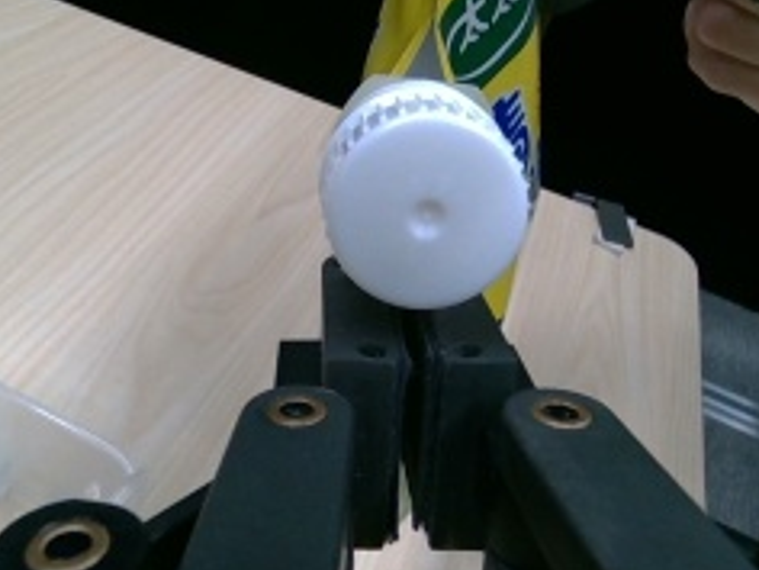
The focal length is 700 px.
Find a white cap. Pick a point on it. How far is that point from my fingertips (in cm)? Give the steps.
Where the fingertips would meet: at (400, 352), depth ≈ 11.4 cm
White cap: at (429, 194), depth ≈ 8.8 cm
Ahead = object depth − fingertip depth = 8.8 − 11.4 = -2.6 cm
Right of the fingertips ≈ 0.2 cm
Down from the fingertips ≈ -2.1 cm
Straight-line distance = √(ahead² + right² + down²) = √((-2.6)² + 0.2² + (-2.1)²) = 3.3 cm
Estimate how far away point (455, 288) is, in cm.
9.2
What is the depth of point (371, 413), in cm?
8.5
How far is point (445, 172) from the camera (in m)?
0.09
